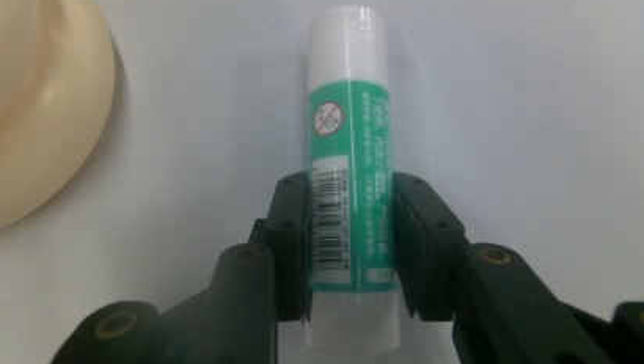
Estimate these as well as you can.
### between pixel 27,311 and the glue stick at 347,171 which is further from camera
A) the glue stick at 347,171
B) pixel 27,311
B) pixel 27,311

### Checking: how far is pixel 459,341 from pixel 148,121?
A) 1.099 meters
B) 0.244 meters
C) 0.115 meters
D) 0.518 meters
C) 0.115 meters

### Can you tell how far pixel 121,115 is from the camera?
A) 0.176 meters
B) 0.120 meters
B) 0.120 meters

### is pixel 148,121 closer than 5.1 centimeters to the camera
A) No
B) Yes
A) No

